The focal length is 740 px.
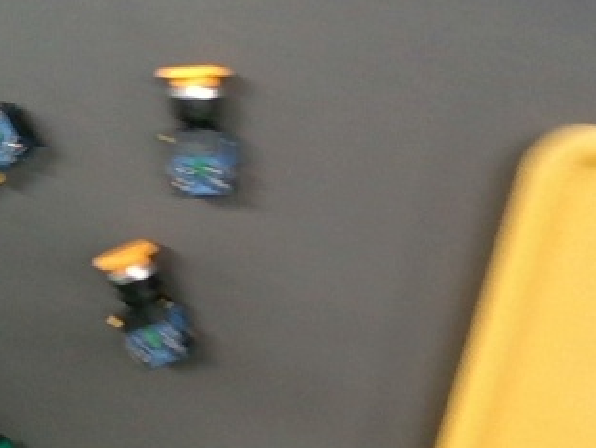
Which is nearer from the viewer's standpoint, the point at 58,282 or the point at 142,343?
the point at 142,343

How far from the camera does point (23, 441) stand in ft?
1.787

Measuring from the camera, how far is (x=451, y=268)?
0.474 m

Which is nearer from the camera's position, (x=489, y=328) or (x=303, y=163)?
(x=489, y=328)

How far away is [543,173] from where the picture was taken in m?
0.428

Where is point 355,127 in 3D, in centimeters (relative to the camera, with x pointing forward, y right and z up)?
(47.2, 3.7, 6.0)

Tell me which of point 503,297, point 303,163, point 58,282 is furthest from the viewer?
point 58,282

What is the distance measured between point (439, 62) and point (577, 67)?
0.270 ft

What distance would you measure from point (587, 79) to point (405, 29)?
0.113 meters

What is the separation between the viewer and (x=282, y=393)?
50.6 cm

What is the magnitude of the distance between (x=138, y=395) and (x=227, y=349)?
7.5cm

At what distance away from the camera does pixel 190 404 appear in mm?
519

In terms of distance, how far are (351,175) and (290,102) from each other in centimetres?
6.0

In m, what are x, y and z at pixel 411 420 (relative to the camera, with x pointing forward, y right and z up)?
(0.494, 0.077, -0.134)

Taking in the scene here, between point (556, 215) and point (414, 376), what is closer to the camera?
point (556, 215)

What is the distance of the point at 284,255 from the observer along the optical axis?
0.492 m

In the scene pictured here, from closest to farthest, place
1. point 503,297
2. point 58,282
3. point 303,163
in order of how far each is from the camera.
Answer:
point 503,297
point 303,163
point 58,282

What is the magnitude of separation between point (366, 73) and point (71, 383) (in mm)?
299

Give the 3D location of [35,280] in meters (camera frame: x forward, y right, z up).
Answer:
(0.524, -0.182, -0.040)

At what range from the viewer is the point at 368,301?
48.6cm

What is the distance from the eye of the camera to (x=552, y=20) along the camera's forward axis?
44.4cm

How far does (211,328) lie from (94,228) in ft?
0.341

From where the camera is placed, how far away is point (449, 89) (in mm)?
459
